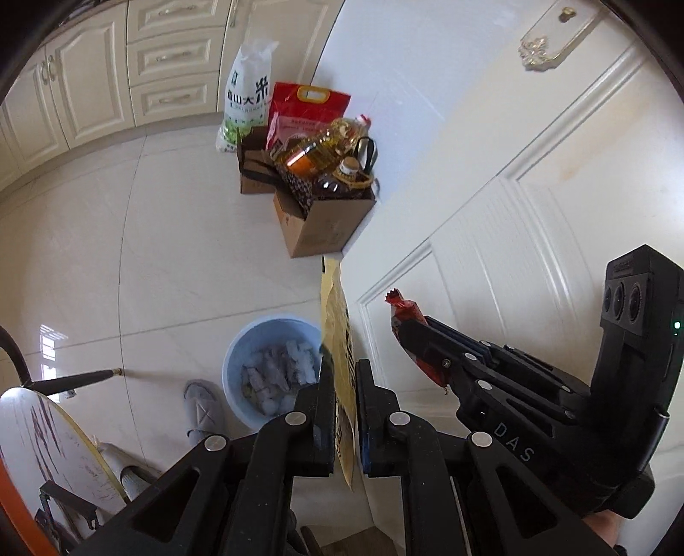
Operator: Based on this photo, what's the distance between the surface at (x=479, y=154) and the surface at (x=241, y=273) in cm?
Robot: 73
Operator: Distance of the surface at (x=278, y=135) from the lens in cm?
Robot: 71
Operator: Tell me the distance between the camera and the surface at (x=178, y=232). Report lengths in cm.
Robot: 76
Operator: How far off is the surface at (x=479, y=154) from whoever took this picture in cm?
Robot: 24
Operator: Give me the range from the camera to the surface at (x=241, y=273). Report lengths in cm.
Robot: 79
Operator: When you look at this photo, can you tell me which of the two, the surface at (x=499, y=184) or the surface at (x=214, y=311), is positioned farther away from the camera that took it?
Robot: surface at (x=214, y=311)
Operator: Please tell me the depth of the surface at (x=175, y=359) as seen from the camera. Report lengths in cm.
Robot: 63
